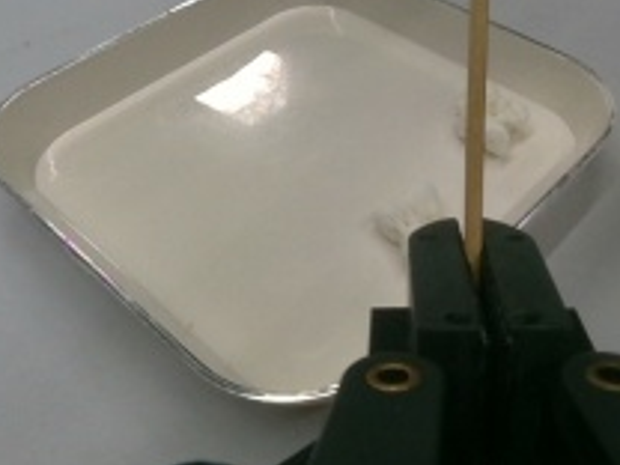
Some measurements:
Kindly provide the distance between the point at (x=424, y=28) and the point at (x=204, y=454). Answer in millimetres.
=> 164 mm
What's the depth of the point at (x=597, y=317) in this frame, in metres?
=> 0.159 m
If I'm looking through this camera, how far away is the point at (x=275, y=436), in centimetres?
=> 14.9 cm
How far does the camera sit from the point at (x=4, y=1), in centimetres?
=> 28.6 cm
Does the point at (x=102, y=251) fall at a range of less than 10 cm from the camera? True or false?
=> False
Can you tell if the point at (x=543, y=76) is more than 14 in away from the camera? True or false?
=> False
